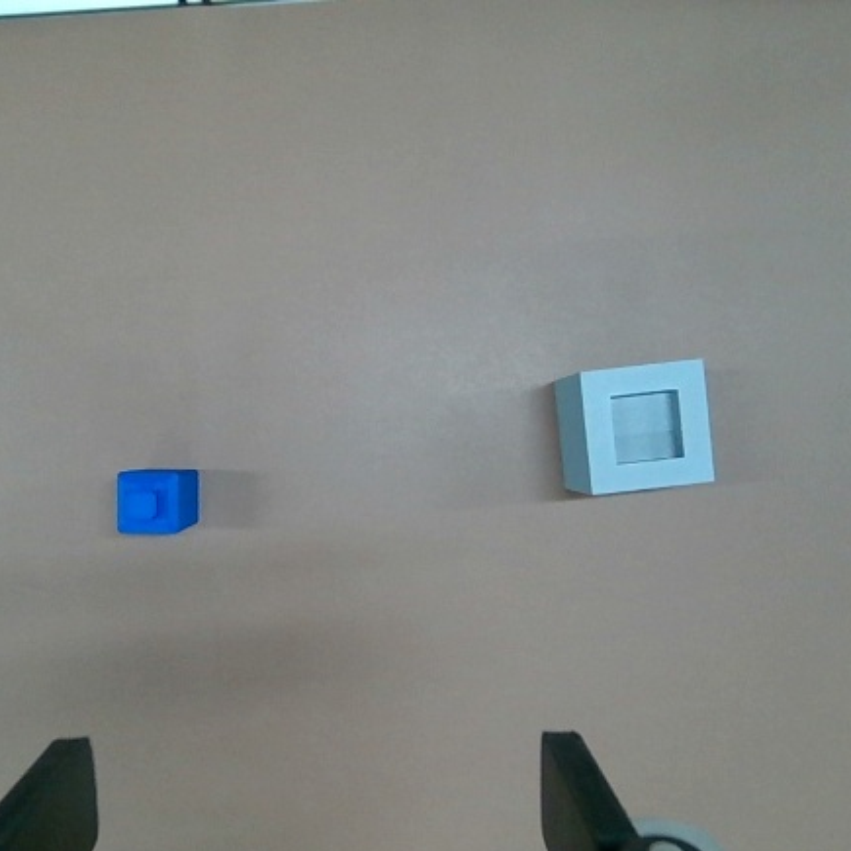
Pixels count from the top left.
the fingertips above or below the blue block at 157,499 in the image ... below
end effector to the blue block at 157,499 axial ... 15.7 in
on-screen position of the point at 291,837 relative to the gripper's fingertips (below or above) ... below
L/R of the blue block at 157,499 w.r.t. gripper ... left
